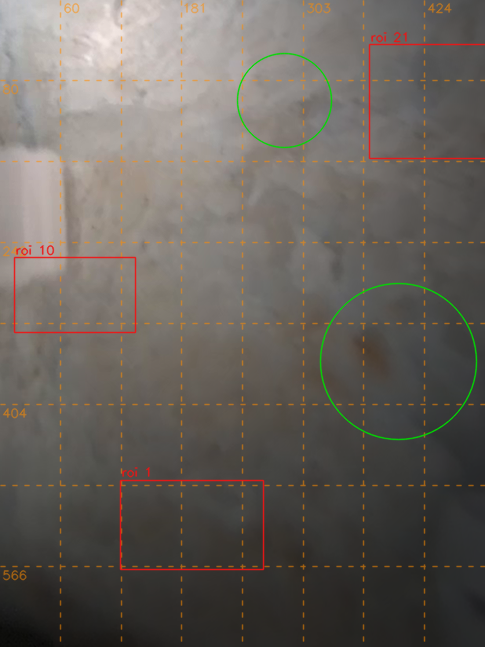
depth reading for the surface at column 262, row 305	0.08 metres
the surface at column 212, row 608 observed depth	0.09 metres
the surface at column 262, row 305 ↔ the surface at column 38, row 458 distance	0.04 metres
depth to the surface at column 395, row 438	0.08 metres
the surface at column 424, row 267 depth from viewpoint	0.08 metres
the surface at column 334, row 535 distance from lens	0.08 metres
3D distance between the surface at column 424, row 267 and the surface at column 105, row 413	0.05 metres
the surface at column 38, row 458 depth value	0.09 metres
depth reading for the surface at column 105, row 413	0.09 metres
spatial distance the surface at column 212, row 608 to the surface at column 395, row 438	0.03 metres
